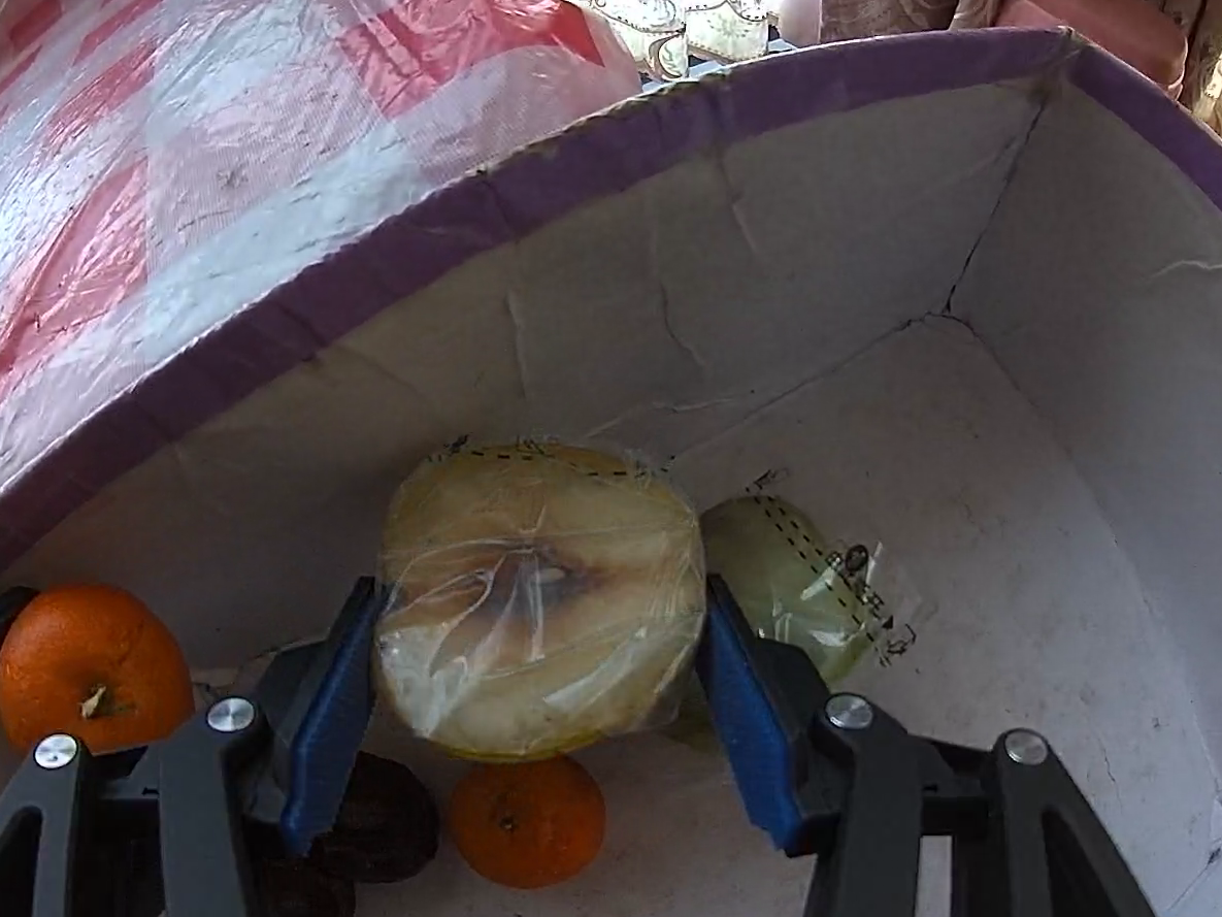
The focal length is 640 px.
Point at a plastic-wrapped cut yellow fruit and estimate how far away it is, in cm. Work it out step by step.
Location: (539, 596)
Edge pixels: (389, 595), (704, 611)
Span in the image = sqrt((704 - 389)^2 + (611 - 595)^2) = 315 px
True span: about 5.5 cm
Depth = focal length * true span / span in the image = 640 * 5.5 / 315 = 11.2 cm
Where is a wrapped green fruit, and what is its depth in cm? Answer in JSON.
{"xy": [802, 591], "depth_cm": 12.1}
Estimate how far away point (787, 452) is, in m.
0.18
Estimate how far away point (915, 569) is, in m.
0.15
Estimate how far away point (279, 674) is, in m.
0.09
